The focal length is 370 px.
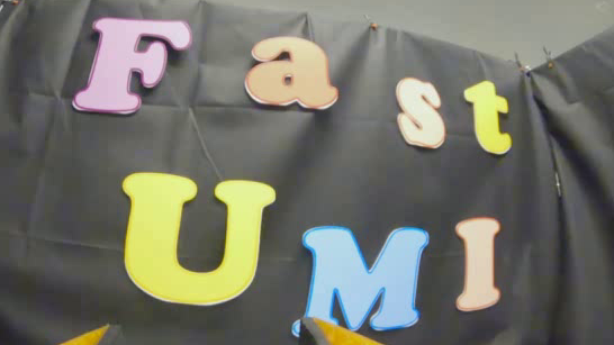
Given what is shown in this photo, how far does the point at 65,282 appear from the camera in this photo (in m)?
0.623

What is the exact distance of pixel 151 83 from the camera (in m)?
0.864

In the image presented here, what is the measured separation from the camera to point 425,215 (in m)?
0.986

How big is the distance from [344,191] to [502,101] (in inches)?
34.20

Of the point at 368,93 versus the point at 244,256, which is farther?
the point at 368,93

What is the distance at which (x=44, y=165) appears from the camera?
0.694 metres

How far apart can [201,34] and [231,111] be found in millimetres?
311

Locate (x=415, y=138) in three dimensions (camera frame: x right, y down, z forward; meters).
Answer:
(0.336, -0.111, 1.062)

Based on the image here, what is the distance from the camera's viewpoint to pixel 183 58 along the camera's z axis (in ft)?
3.041

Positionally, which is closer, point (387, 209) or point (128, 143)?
point (128, 143)

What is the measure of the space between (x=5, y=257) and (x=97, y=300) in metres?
0.255

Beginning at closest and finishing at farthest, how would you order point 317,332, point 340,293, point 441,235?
point 317,332
point 340,293
point 441,235

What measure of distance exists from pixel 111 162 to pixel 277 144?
0.417 metres

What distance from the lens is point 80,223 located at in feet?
2.234

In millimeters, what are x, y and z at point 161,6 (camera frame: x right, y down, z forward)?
(-430, -609, 963)

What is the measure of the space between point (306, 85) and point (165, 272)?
67.3 cm

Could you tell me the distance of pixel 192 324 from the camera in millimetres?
699

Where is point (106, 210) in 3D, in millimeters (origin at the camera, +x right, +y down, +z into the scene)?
(-446, 103, 714)

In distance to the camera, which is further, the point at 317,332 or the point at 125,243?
the point at 125,243

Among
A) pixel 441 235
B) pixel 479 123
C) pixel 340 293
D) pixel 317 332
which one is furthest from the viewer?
pixel 479 123

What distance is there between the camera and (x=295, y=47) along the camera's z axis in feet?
3.403

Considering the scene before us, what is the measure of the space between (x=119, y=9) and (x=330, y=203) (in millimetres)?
923

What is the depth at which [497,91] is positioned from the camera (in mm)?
1293
